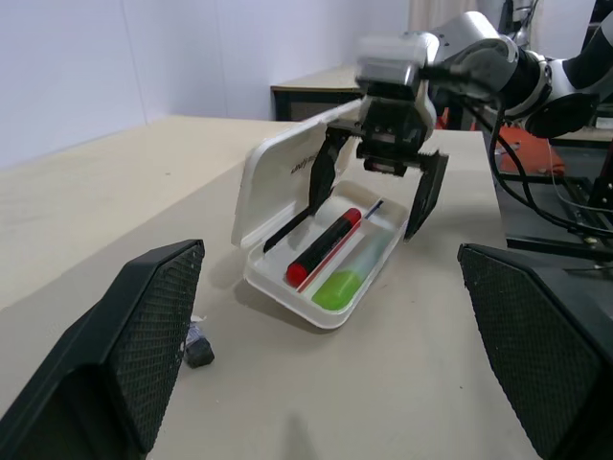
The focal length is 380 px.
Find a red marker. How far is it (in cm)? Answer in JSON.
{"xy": [299, 270], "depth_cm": 27.9}
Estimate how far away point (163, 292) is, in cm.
7.6
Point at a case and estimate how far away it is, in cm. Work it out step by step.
Position in the image: (273, 194)
Opposite edges: (278, 135), (354, 308)
Size in the image = sqrt((354 - 278)^2 + (308 - 135)^2) = 189 px
Physical size: about 13.2 cm
Distance from the camera = focal length * physical size / size in the image = 380 * 13.2 / 189 = 26.5 cm
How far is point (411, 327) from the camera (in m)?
0.259
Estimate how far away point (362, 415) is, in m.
0.201
